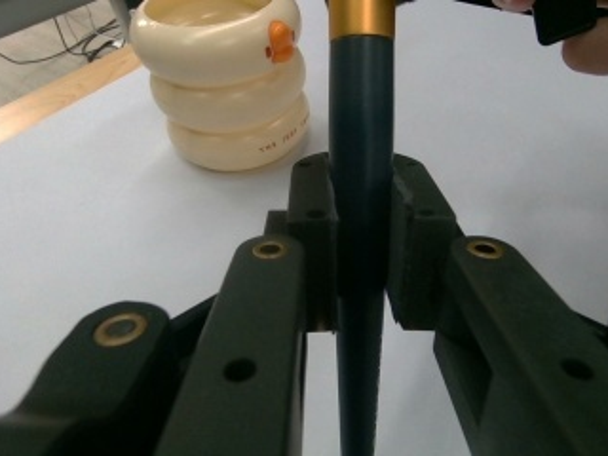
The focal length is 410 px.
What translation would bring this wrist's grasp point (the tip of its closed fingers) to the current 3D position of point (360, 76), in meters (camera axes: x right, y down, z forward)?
(-0.001, -0.023, -0.031)

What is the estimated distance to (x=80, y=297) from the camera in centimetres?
23.5

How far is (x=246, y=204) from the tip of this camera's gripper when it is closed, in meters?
0.172

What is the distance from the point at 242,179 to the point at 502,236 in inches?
6.77

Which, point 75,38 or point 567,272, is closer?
point 567,272

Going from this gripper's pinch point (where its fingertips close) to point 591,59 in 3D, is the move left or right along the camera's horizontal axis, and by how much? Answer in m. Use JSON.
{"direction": "right", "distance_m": 0.101}

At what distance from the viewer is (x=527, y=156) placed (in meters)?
0.281

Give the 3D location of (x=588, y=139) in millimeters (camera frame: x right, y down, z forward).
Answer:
(209, -65, 288)

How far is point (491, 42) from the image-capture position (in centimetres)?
39.4

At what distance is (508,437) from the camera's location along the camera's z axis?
0.054 meters

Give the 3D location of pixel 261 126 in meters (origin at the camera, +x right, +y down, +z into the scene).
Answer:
(-0.027, -0.065, 0.265)

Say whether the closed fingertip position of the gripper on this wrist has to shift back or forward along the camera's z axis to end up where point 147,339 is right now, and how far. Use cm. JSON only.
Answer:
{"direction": "back", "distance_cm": 4.6}

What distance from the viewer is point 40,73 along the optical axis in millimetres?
1740

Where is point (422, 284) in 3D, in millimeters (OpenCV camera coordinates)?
(24, 11, 81)

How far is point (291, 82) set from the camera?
261 millimetres

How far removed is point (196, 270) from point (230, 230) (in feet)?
0.109

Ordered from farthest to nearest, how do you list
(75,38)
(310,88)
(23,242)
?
(75,38), (310,88), (23,242)

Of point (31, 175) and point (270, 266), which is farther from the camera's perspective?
point (31, 175)

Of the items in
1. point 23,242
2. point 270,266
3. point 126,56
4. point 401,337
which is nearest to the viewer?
point 270,266

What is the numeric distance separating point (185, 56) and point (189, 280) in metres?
0.121

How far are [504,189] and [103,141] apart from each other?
298mm

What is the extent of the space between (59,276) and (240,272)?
0.217 meters

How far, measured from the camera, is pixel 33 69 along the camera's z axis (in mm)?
1770

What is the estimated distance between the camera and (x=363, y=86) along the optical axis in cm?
7.6

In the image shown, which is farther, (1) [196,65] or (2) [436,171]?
(2) [436,171]

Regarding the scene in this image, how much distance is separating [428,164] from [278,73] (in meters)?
0.118

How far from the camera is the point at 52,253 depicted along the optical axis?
25.8 cm
